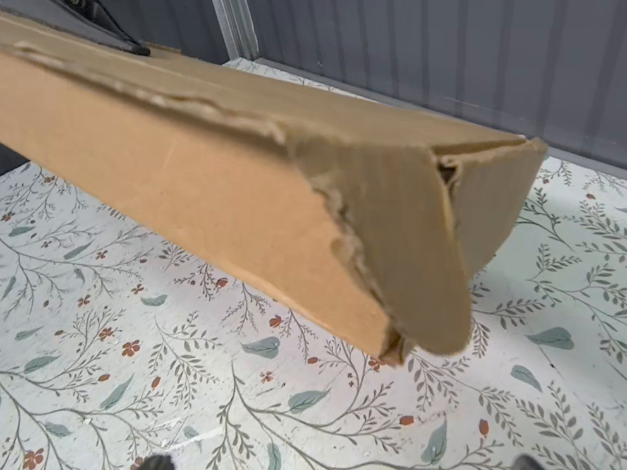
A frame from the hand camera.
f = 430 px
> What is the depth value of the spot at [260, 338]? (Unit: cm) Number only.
36.4
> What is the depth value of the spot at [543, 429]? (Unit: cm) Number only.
26.6
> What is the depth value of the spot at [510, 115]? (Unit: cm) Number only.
52.0
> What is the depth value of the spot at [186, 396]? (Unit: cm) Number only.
34.0
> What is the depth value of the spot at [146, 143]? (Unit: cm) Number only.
13.6
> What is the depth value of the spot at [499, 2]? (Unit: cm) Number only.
45.7
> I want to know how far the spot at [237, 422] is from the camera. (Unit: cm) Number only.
31.5
